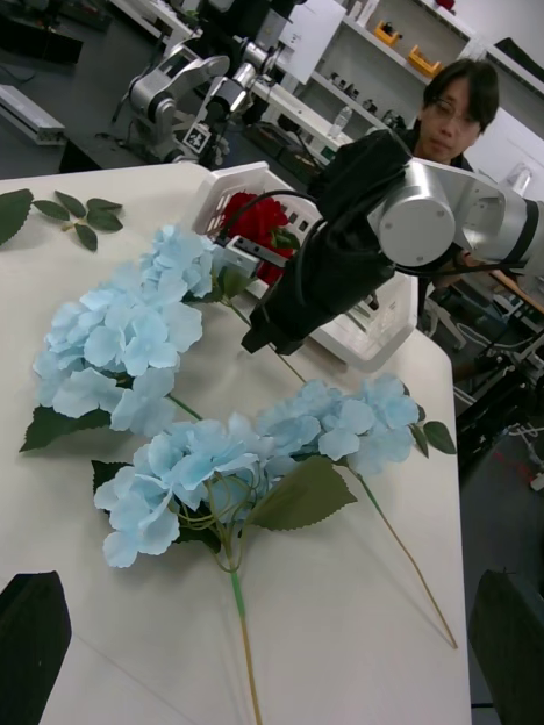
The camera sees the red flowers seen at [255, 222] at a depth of 0.688 meters.
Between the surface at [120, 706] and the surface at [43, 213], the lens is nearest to the surface at [120, 706].
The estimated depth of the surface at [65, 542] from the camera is 0.308 meters.
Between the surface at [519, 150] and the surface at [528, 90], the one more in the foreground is the surface at [519, 150].
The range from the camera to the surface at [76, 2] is 4.147 meters.
